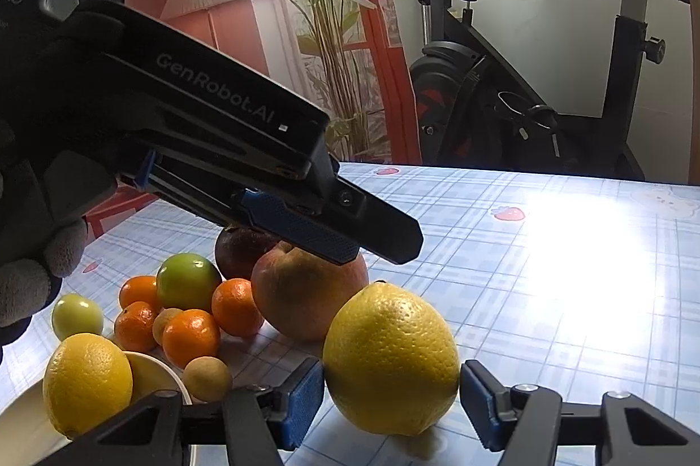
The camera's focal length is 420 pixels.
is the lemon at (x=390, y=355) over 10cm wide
No.
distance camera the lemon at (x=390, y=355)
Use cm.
Around 13.2cm.
